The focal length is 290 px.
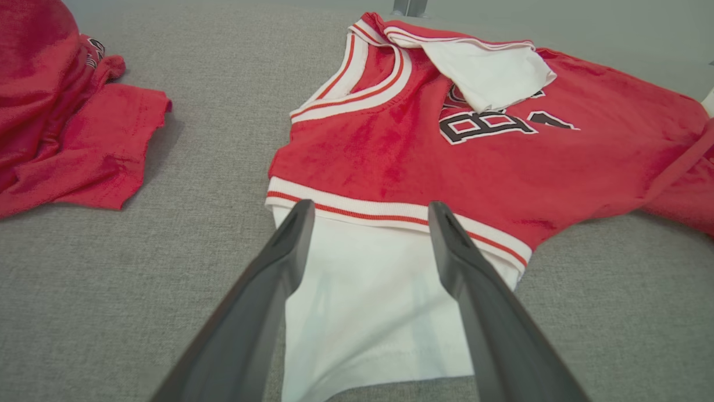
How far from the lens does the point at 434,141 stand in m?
0.204

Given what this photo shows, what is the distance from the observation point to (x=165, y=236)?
0.168 m

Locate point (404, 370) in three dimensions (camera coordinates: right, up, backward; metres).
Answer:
(0.024, -0.086, -0.144)

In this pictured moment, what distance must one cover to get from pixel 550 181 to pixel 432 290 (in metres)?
0.122

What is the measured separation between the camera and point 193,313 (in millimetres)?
151

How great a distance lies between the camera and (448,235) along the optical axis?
84 millimetres

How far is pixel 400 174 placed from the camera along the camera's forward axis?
0.195 m

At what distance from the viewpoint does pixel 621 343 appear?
0.161 metres

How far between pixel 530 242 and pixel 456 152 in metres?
0.076

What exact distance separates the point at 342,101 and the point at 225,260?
13.6 cm

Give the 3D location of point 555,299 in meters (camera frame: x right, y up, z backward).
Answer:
(0.121, -0.061, -0.169)

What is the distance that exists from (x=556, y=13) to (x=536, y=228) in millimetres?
757

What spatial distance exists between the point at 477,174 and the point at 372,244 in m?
0.090

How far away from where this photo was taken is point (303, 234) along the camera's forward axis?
91 millimetres

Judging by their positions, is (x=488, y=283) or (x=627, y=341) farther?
(x=627, y=341)

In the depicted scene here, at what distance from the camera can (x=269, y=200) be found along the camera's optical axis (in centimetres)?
16.0

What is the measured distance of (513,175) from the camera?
0.635 ft

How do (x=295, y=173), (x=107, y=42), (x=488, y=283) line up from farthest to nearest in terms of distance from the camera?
(x=107, y=42) > (x=295, y=173) > (x=488, y=283)

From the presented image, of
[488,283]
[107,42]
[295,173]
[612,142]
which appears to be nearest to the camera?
[488,283]

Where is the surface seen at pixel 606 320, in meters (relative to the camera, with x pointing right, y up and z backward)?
(0.153, -0.073, -0.166)

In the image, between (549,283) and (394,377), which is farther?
(549,283)

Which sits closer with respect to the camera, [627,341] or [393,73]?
[627,341]

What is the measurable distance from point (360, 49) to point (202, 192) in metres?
0.202
